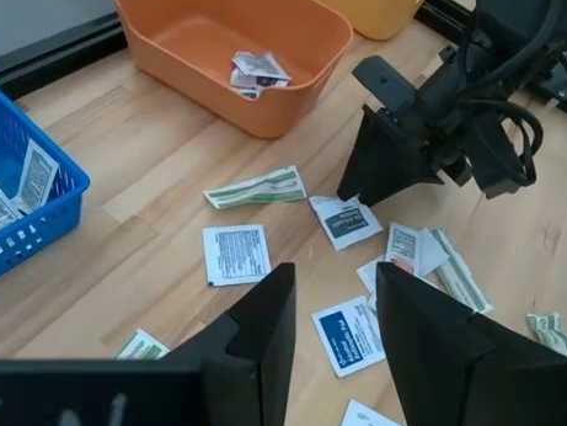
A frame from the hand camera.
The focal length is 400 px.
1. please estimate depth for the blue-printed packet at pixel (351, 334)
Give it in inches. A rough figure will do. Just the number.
12
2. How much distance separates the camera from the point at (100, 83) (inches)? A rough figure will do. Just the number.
15
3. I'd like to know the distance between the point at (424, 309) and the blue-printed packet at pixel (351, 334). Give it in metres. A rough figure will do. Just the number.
0.24
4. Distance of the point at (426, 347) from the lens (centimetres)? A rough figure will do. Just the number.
7
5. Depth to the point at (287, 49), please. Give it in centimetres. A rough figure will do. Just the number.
44
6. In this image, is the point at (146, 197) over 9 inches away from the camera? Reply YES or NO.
YES
